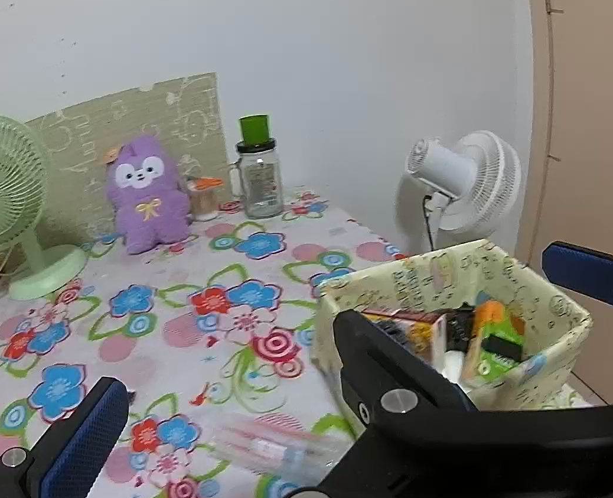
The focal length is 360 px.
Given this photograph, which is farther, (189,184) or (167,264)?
(189,184)

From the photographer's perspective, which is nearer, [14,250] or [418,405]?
[418,405]

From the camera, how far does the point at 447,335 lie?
0.30 meters

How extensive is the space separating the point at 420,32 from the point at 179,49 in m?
0.60

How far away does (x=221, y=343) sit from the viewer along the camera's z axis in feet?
1.24

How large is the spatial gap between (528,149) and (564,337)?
114.3 centimetres

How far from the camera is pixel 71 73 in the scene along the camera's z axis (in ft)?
1.72

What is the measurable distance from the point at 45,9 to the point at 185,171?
470 mm

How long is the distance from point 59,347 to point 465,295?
495 mm

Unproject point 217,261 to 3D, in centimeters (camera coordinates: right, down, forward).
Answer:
(-13.4, 1.9, 53.9)

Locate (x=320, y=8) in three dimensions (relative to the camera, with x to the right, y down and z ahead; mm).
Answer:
(41, -531, 676)

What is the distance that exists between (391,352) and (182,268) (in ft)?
1.63

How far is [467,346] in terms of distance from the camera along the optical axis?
0.974 feet

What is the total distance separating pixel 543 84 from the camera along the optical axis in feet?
3.06

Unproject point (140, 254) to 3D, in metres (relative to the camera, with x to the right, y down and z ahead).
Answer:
(-0.287, 0.006, 0.587)

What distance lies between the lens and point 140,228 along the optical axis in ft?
1.89

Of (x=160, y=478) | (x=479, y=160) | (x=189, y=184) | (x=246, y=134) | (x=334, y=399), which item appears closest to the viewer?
(x=160, y=478)

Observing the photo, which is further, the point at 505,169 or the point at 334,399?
the point at 505,169

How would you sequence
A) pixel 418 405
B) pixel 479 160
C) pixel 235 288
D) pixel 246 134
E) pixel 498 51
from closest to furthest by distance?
pixel 418 405, pixel 235 288, pixel 246 134, pixel 479 160, pixel 498 51

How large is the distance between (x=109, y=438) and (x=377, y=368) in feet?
0.26

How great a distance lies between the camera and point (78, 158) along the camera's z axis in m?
0.60

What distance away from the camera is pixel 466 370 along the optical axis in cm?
26.7

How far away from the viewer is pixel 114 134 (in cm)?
61.6
